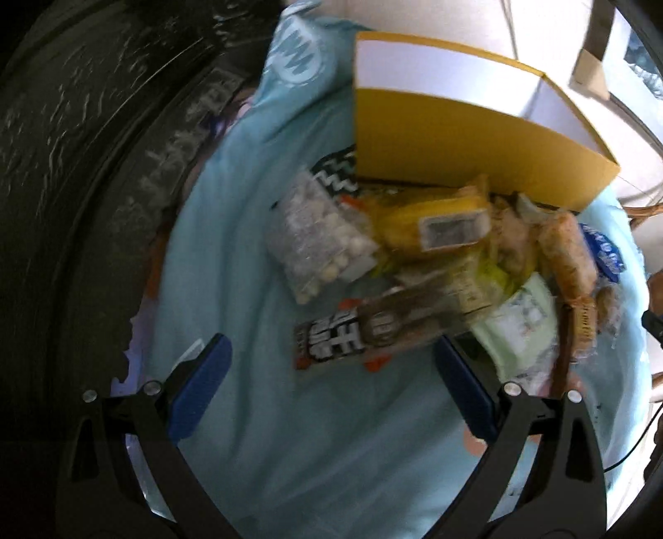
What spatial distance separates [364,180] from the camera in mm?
254

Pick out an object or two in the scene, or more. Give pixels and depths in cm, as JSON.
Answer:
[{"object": "yellow cake packet", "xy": [435, 220], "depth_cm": 17.0}, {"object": "dark brown bar", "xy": [373, 332], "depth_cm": 16.2}, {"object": "yellow box", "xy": [464, 137], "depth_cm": 17.6}]

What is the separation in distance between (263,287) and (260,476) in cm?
17.8

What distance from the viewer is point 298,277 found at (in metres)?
0.201

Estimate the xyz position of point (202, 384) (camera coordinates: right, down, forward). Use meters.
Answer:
(-0.047, 0.044, 0.078)

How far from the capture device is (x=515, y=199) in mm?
203

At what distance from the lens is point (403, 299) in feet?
0.551

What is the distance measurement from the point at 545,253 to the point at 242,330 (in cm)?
29.0

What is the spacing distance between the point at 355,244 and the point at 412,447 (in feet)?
0.576

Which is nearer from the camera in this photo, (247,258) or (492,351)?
(492,351)

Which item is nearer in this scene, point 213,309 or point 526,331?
point 526,331

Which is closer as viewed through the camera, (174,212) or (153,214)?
(153,214)

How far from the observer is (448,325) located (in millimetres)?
147

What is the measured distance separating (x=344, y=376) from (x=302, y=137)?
28.4cm

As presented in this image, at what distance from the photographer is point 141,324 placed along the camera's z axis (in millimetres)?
210

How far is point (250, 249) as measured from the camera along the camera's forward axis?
0.248 meters

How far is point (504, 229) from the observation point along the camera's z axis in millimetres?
179

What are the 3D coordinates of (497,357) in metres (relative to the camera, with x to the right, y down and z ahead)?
(0.111, 0.062, 0.135)
